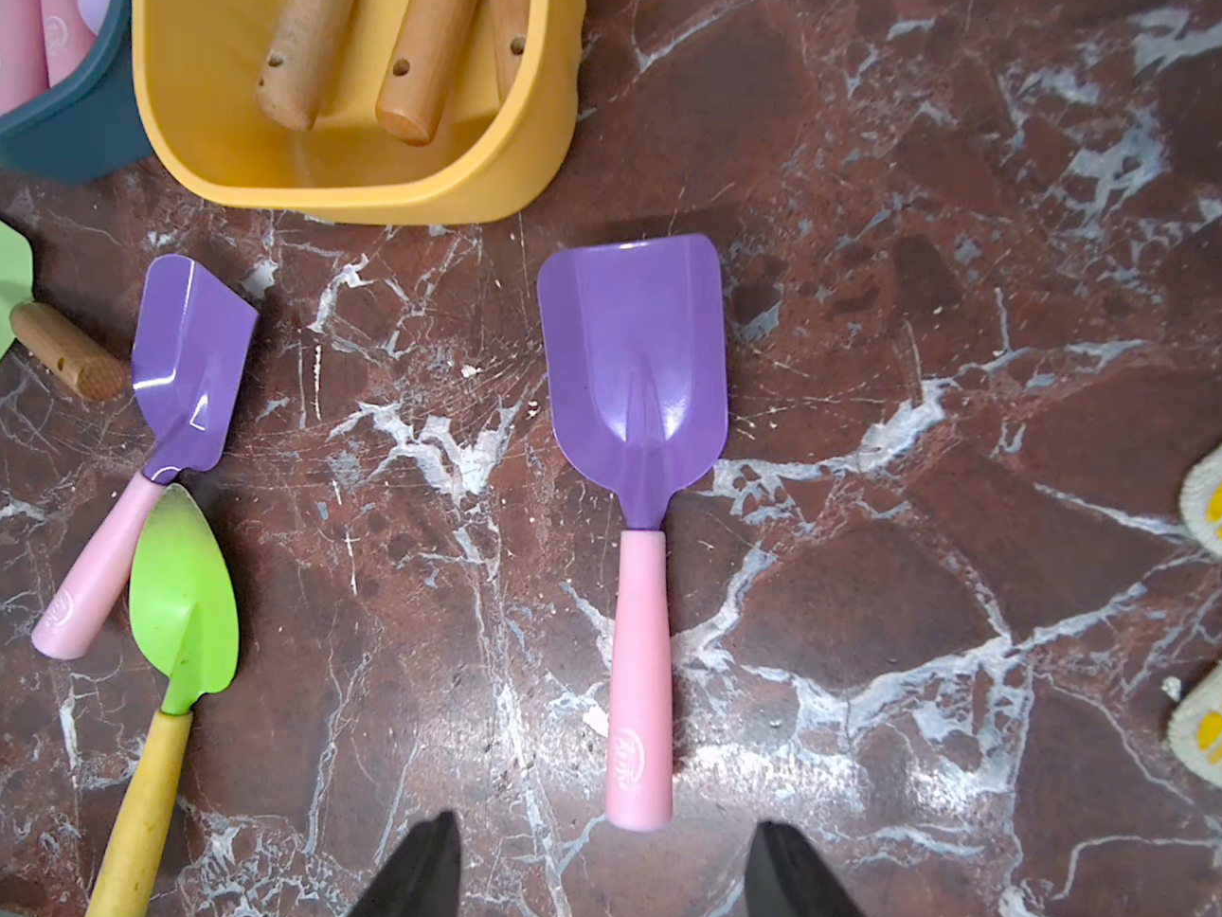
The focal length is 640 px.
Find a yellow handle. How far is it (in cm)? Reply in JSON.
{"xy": [137, 841], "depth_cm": 31.7}
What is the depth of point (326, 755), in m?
0.31
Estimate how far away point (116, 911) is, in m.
0.31
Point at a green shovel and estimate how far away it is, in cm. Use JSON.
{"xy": [181, 596], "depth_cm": 32.9}
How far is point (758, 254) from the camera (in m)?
0.24
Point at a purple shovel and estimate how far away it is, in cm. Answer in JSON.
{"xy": [194, 328], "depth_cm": 30.3}
